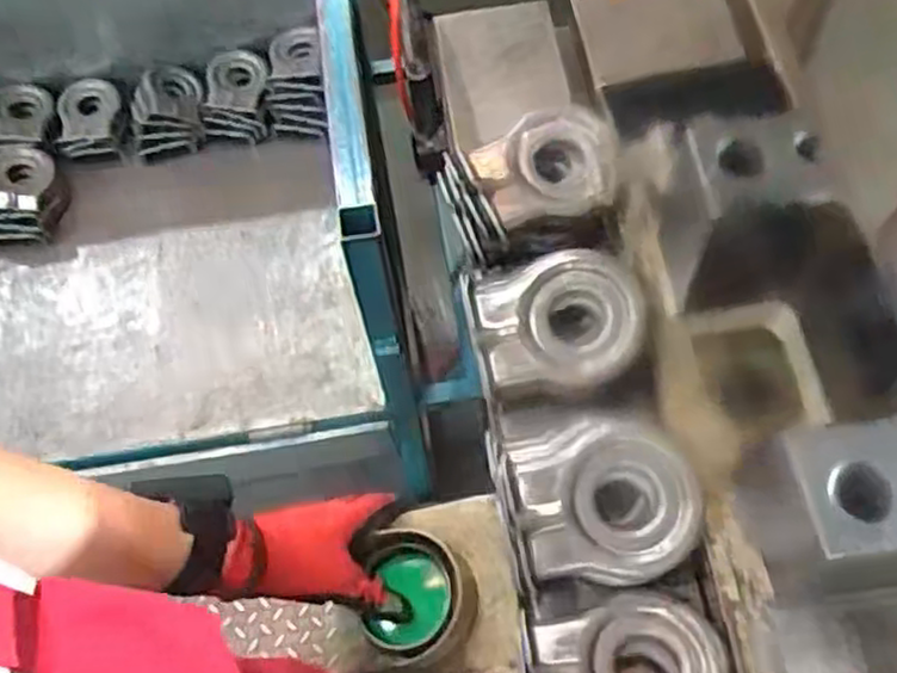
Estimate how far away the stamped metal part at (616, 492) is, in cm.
56.7
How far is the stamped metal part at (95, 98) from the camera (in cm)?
124.5
